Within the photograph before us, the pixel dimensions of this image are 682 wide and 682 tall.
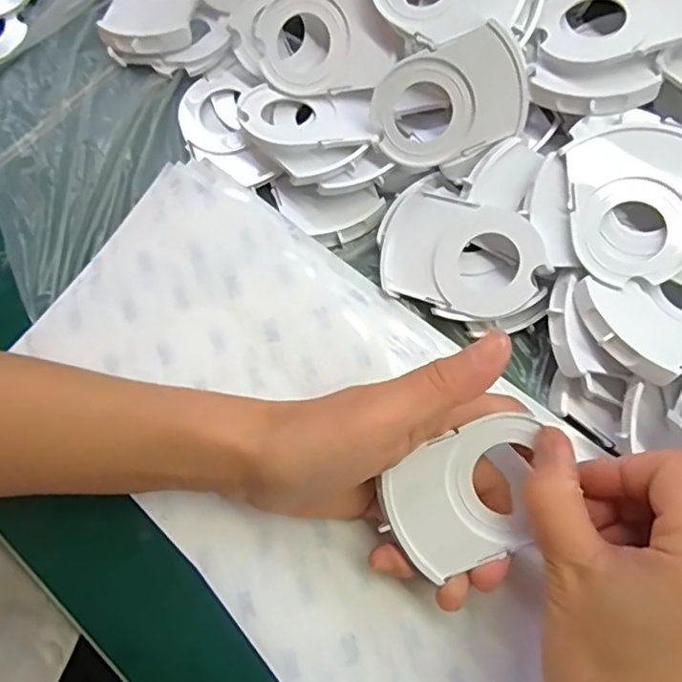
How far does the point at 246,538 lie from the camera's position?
27.8 cm

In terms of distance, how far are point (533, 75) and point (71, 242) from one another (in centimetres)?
25.8

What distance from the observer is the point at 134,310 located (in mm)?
307

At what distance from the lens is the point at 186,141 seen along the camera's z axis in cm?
34.0

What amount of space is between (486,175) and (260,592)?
231mm

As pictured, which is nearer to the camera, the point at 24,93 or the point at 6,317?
the point at 6,317

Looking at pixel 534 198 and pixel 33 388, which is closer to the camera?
pixel 33 388

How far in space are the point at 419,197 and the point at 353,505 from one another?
0.16 meters

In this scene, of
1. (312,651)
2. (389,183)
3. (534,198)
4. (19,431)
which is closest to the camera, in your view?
(19,431)

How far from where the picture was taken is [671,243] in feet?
0.90

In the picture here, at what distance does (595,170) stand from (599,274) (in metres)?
0.05

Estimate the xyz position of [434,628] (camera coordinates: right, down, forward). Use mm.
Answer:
(41, 128, 264)

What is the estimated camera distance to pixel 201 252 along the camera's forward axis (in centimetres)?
31.1

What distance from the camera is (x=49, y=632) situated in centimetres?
33.7

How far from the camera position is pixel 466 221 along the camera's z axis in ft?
0.99

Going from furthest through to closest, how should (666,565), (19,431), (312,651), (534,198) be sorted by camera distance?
1. (534,198)
2. (312,651)
3. (19,431)
4. (666,565)

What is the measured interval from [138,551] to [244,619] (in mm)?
61

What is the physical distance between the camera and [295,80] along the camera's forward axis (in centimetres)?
33.4

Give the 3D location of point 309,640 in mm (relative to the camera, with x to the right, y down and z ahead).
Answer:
(-14, 133, 263)

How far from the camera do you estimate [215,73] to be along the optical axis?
35.2 cm

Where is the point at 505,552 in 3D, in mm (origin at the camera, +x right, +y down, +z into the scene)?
(66, 85, 239)

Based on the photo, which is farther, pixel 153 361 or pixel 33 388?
pixel 153 361

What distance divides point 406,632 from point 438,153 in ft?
0.77
